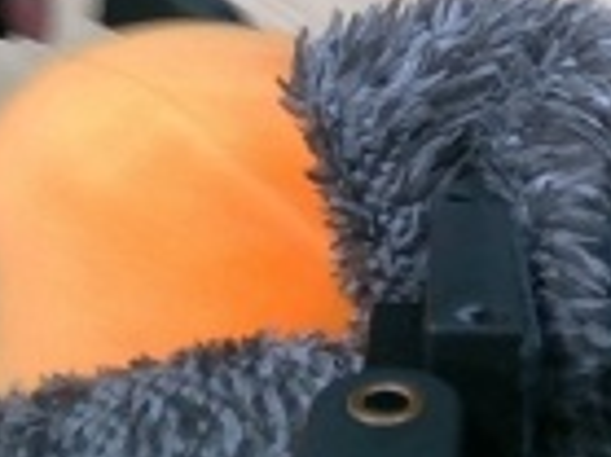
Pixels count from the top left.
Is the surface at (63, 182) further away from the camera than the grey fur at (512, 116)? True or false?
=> true
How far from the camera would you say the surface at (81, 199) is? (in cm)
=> about 13.6 cm
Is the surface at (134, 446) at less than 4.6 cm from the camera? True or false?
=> false
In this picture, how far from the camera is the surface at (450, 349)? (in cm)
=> about 7.3 cm
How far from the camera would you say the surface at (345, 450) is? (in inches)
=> about 2.5 in
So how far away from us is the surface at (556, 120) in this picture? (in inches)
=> about 4.4 in
